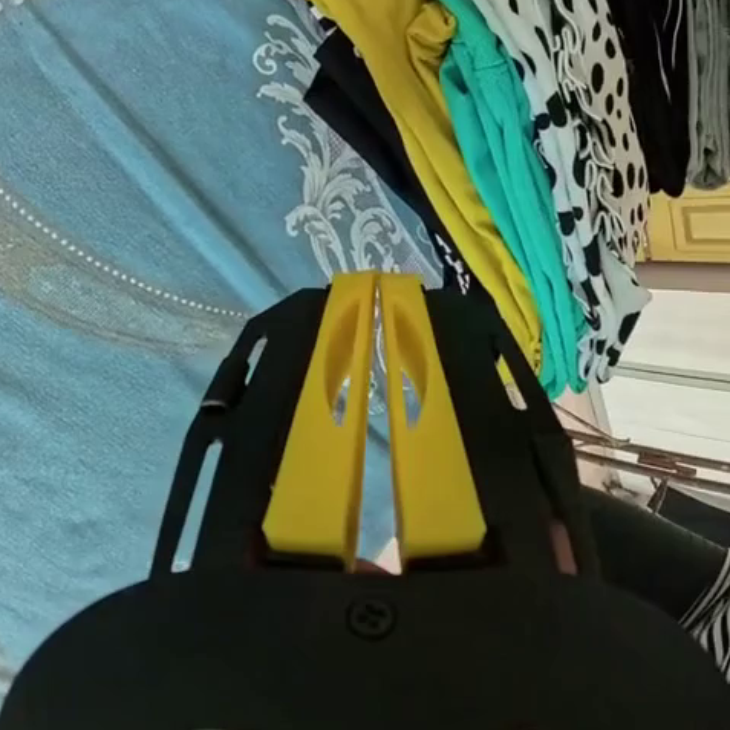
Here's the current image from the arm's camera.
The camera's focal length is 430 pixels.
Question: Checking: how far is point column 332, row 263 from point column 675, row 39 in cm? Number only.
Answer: 51.9

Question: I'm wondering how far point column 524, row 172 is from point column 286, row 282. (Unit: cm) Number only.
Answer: 17.1

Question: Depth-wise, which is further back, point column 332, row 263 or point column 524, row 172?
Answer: point column 332, row 263

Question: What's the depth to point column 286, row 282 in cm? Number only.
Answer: 27.5

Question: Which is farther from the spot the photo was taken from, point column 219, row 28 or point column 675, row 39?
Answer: point column 675, row 39

